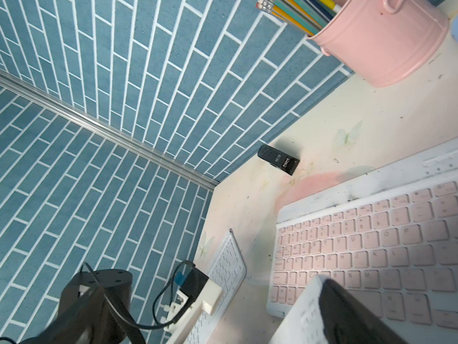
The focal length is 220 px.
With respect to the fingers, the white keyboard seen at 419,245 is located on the right.
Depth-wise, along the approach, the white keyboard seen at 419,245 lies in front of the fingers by 7.4 cm.
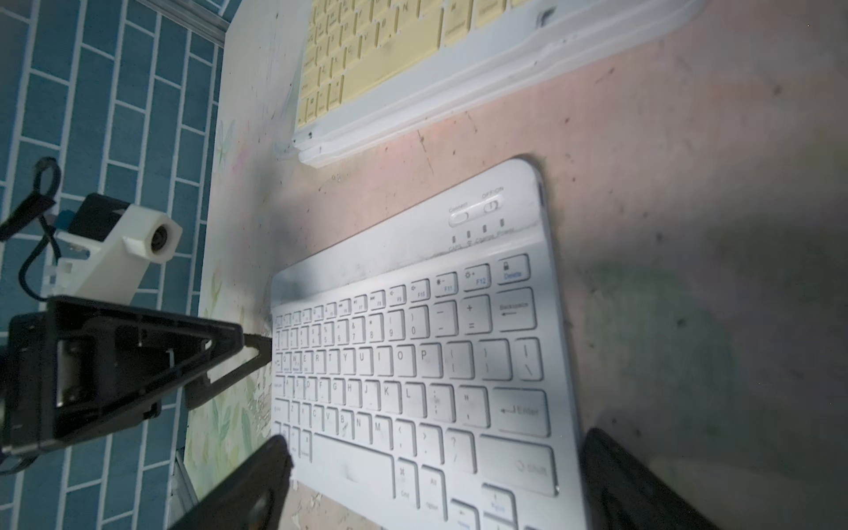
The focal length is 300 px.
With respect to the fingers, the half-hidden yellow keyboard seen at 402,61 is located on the left.
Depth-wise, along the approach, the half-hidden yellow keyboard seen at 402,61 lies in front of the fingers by 11.7 cm.
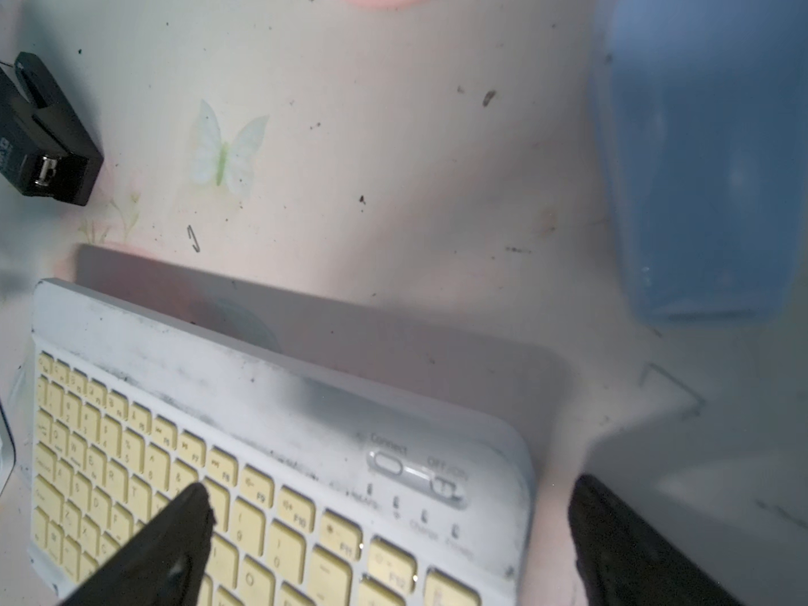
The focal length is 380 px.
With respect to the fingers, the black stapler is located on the left.
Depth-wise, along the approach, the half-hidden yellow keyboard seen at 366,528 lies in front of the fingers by 0.5 cm.
